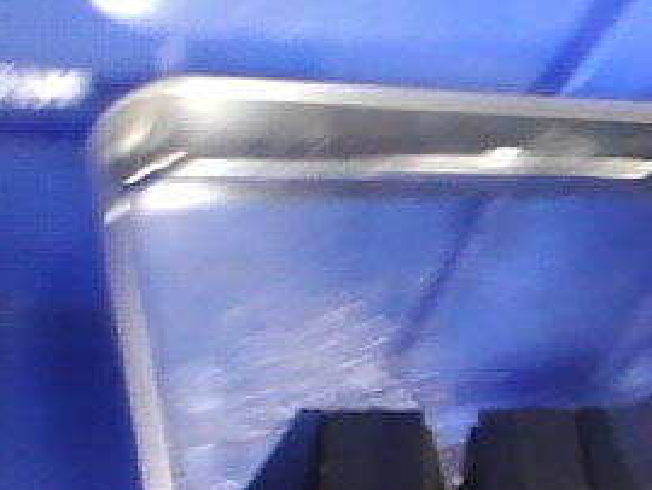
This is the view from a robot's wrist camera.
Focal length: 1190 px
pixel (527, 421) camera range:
11 cm
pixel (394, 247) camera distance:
34 cm
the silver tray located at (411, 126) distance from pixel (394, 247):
3 cm
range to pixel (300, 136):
32 cm
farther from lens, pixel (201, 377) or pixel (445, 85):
Pixel (445, 85)
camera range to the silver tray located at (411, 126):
33 cm
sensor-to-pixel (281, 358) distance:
30 cm
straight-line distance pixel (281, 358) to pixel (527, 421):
20 cm
